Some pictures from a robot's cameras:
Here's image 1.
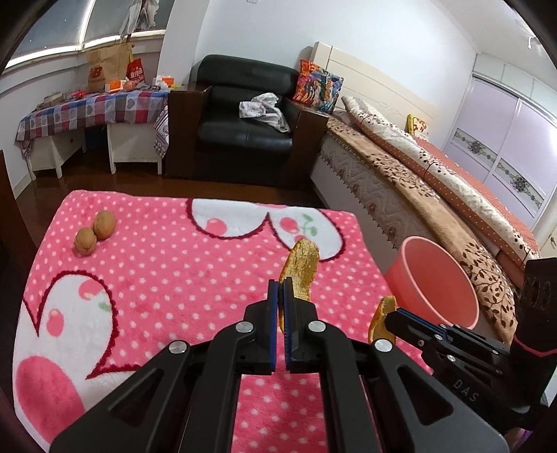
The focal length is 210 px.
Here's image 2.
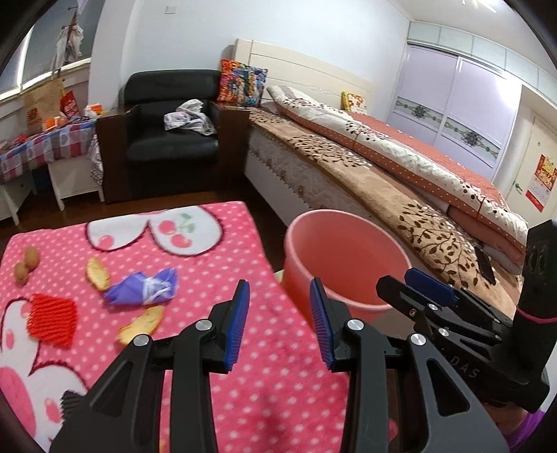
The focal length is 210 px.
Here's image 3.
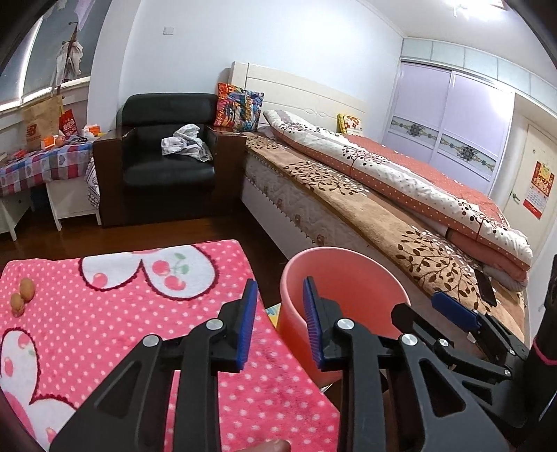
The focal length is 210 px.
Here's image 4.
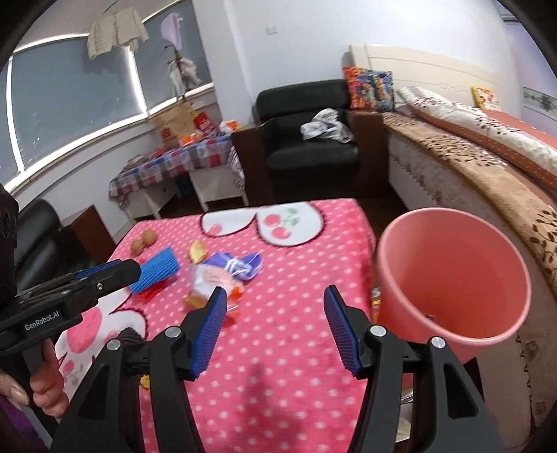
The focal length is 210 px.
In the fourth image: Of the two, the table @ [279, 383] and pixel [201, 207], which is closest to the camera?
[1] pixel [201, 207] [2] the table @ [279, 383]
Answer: [2] the table @ [279, 383]
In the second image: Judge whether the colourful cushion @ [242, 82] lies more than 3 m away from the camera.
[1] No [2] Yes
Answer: [1] No
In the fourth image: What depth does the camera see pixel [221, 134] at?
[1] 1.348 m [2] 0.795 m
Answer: [1] 1.348 m
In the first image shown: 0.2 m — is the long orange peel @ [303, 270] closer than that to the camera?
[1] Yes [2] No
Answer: [1] Yes
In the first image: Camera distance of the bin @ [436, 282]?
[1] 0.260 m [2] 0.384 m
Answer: [2] 0.384 m
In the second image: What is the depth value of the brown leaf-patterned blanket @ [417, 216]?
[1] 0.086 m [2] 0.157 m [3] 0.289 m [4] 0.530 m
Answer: [4] 0.530 m
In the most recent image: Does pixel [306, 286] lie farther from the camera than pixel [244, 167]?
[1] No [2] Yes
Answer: [1] No
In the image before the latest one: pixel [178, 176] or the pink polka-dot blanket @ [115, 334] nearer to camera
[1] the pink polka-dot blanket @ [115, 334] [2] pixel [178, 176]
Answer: [1] the pink polka-dot blanket @ [115, 334]
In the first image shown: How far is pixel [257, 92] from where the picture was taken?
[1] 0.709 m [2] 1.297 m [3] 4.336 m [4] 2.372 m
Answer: [2] 1.297 m
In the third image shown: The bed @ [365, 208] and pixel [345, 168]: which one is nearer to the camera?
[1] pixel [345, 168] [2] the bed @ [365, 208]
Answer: [2] the bed @ [365, 208]
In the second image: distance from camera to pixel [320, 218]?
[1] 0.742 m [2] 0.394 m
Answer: [2] 0.394 m
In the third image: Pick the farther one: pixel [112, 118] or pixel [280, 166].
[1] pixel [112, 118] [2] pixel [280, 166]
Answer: [1] pixel [112, 118]
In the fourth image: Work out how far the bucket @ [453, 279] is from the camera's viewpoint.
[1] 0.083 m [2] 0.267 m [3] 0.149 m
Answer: [2] 0.267 m
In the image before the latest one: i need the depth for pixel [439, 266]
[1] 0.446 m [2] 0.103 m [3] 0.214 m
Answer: [1] 0.446 m
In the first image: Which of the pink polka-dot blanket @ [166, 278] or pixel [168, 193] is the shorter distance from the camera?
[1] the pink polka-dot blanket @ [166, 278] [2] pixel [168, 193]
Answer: [1] the pink polka-dot blanket @ [166, 278]
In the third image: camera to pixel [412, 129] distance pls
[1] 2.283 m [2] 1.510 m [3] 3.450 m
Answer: [1] 2.283 m
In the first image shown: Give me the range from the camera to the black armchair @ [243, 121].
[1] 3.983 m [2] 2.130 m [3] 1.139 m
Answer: [3] 1.139 m
